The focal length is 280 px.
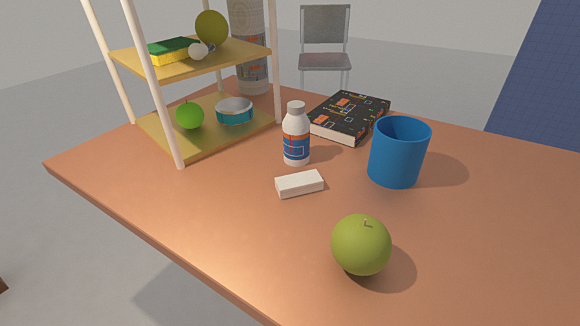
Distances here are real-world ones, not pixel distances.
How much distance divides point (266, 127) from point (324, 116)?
13.2 centimetres

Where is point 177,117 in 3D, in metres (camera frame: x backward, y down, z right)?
(-0.595, -0.096, -0.238)

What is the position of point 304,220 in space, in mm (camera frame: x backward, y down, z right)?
(-415, 84, 21)

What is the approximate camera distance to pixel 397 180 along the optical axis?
0.451m

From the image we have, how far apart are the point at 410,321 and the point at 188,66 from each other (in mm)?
486

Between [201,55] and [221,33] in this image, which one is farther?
[221,33]

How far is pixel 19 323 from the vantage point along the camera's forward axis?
3.865ft

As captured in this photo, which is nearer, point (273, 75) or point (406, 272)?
point (406, 272)

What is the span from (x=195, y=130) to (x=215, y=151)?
3.72 inches

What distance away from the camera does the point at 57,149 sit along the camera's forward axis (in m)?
2.240

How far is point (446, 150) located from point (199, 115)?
0.507m

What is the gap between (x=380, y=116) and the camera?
63.6 centimetres

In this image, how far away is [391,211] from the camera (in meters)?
0.425

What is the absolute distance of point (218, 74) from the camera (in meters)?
0.761

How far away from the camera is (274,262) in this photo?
14.14 inches

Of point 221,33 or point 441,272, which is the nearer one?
point 441,272

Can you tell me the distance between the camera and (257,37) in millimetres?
700

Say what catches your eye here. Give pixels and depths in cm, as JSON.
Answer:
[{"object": "can", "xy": [234, 111], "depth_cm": 60.9}, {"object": "ball", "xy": [211, 27], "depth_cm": 54.2}, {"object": "mug", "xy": [397, 155], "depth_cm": 42.4}, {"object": "book", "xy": [347, 117], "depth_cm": 60.7}]
